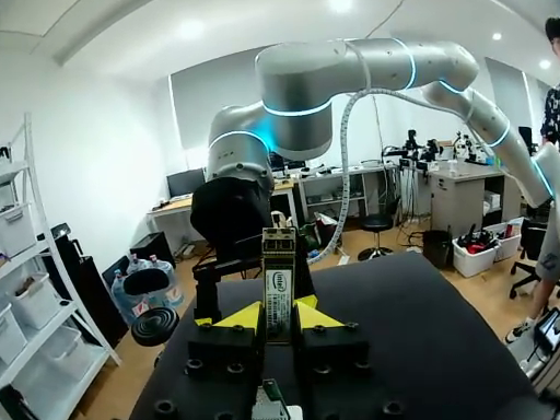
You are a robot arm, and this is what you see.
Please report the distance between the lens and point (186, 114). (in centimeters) Close to 288.0 cm.
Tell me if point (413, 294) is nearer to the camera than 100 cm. Yes
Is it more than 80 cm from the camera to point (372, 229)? Yes
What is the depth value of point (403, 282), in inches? Roughly 19.5 in.
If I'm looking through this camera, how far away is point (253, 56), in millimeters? It's roughly 2580 mm from the lens.
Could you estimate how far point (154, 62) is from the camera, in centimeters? I'd say 220.8 cm.
